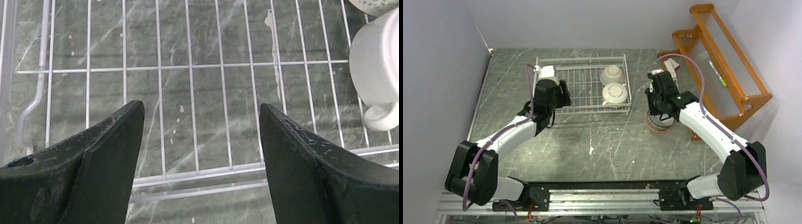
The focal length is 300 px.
Operator: How far does the small handle @ [384, 117] sit to either side of the jaws? Tell me briefly.
Robot: 14.4 centimetres right to line up with the small handle @ [384, 117].
Operator: Would the small handle @ [384, 117] remain out ahead of the end effector after it moves 2 centimetres forward?
Robot: Yes
